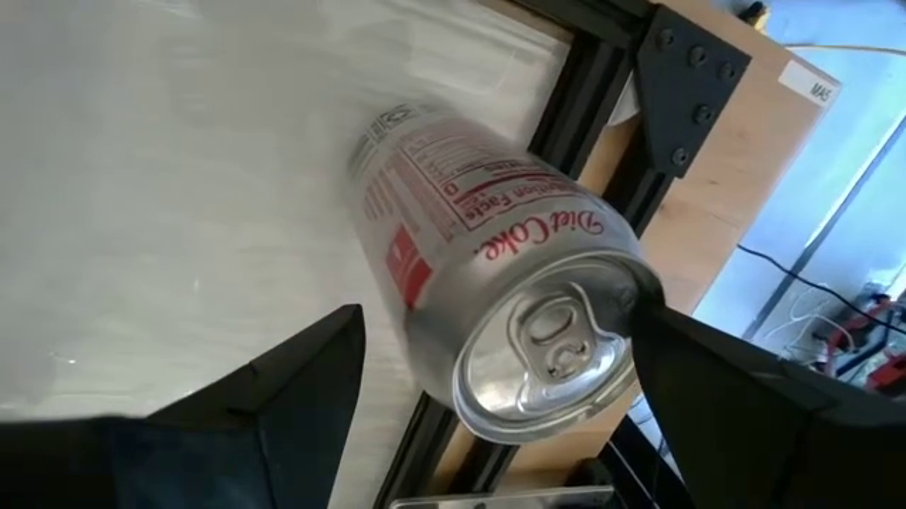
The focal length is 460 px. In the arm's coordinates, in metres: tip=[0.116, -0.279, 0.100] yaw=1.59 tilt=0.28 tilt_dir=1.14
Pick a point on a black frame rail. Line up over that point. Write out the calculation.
Black frame rail: pixel (637, 41)
Where the gripper would land: (497, 331)
Gap right in the picture ≈ 0.092 m
Gap up in the picture ≈ 0.058 m
Picture right, in the arm's axes = (cos(yaw), sin(yaw)) = (cos(1.59), sin(1.59)) = (-0.019, 1.000)
Picture up, in the arm's axes = (-sin(yaw), cos(yaw)) = (-1.000, -0.019)
Move = gap right × picture right + gap up × picture up = 0.092 × (-0.019, 1.000) + 0.058 × (-1.000, -0.019) = (-0.060, 0.091) m
New position = tip + move = (0.116, -0.279) + (-0.060, 0.091) = (0.056, -0.188) m
Distance to move = √((-0.060)² + 0.091²) = 0.109 m
Already lined up (within 0.02 m)? 0.109 ≥ 0.02, so no
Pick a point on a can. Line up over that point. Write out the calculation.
Can: pixel (514, 276)
Where the gripper would land: (497, 331)
Gap right in the picture ≈ -0.001 m
Gap up in the picture ≈ 0.020 m
Picture right, in the arm's axes = (cos(yaw), sin(yaw)) = (cos(1.59), sin(1.59)) = (-0.019, 1.000)
Picture up, in the arm's axes = (-sin(yaw), cos(yaw)) = (-1.000, -0.019)
Move = gap right × picture right + gap up × picture up = -0.001 × (-0.019, 1.000) + 0.020 × (-1.000, -0.019) = (-0.020, -0.001) m
New position = tip + move = (0.116, -0.279) + (-0.020, -0.001) = (0.096, -0.280) m
Distance to move = √((-0.020)² + (-0.001)²) = 0.02002 m
Already lined up (within 0.02 m)? 0.02002 ≥ 0.02, so no
